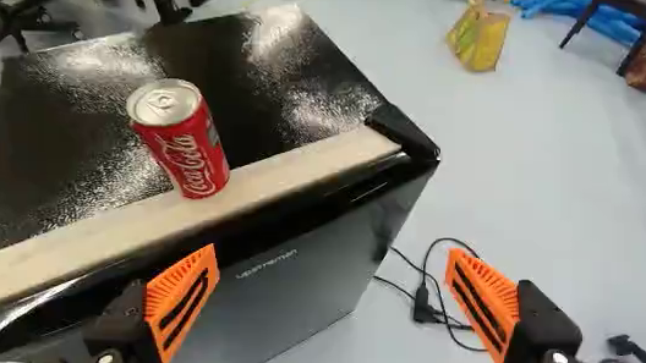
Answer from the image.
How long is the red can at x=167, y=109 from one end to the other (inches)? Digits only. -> 4.3
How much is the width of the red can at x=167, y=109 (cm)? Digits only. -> 5.4
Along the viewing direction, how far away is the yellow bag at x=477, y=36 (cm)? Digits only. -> 178.4
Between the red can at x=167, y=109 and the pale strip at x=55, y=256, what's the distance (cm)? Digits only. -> 17.3
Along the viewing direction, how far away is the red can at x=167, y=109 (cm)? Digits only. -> 23.4
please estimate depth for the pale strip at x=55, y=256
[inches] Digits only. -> 10.2
